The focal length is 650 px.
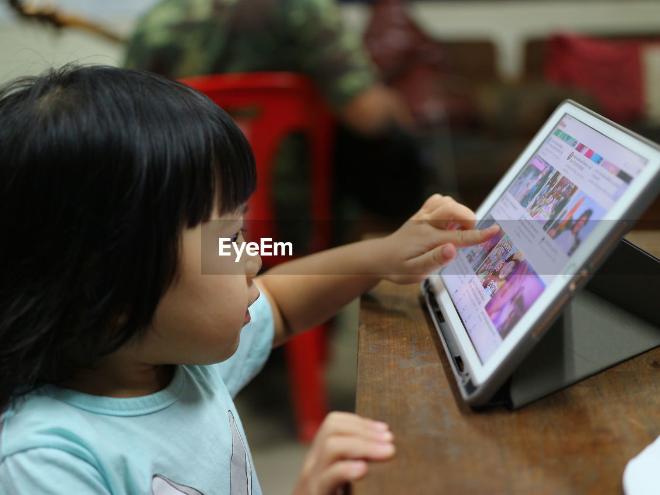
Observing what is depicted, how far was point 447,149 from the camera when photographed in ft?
8.56

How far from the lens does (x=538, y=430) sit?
461 millimetres

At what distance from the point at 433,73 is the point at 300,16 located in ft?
4.81

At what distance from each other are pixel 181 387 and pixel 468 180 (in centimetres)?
210

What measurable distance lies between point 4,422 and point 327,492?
0.88 feet

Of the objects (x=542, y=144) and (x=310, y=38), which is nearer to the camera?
(x=542, y=144)

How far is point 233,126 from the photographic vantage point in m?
0.58

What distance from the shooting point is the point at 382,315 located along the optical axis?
670 mm

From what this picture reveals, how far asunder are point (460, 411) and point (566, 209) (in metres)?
0.17

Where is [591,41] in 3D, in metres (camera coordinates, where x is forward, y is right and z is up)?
(3.02, 1.20, 0.94)

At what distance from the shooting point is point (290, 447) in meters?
1.59

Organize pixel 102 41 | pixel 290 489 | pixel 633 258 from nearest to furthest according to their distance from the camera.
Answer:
1. pixel 633 258
2. pixel 290 489
3. pixel 102 41

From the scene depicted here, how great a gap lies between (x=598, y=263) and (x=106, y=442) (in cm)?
39

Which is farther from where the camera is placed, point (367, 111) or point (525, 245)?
point (367, 111)

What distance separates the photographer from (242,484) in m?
0.64

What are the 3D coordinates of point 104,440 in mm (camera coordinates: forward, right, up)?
(518, -180, -154)

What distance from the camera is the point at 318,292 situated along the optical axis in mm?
764

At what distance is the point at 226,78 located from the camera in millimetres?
1398

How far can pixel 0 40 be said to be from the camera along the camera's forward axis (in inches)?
118

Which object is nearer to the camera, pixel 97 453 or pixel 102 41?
pixel 97 453

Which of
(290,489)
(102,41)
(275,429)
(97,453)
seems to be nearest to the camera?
(97,453)

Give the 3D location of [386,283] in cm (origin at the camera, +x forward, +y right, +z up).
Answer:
(76, 7, -4)

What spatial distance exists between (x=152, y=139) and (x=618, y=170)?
340 mm
